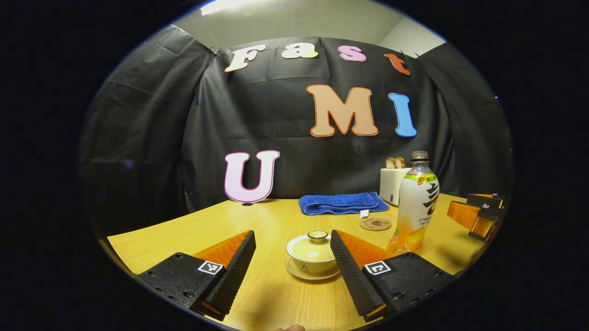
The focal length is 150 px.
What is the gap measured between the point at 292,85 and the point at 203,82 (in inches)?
24.37

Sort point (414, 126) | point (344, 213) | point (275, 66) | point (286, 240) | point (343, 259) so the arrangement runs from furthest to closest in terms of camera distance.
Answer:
point (275, 66), point (414, 126), point (344, 213), point (286, 240), point (343, 259)

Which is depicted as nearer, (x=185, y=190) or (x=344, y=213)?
(x=344, y=213)

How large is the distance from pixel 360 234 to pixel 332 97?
719 mm

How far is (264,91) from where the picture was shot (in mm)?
743

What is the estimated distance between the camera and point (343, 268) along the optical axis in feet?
0.279

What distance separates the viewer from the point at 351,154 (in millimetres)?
688

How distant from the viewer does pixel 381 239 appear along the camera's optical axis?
9.46 inches

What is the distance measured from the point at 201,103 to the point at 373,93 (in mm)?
1036

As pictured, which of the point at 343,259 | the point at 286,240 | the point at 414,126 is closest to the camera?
the point at 343,259

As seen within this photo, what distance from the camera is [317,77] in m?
0.697

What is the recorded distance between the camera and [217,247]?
0.096 metres

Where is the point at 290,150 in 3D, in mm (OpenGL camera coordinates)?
(-17, 111, -746)

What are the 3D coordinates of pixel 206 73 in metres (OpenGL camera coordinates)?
(-0.626, 0.779, -0.693)

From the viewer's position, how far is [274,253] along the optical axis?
0.239 metres

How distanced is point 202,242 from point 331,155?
66.0cm

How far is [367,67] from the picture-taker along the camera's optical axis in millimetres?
659

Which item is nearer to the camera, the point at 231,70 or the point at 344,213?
the point at 344,213

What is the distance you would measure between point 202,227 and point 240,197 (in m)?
0.369

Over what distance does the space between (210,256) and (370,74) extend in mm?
1112

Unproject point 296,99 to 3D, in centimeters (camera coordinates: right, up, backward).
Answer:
(1.4, 43.4, -71.4)

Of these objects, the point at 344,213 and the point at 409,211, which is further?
the point at 344,213

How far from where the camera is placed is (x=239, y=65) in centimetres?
75.5
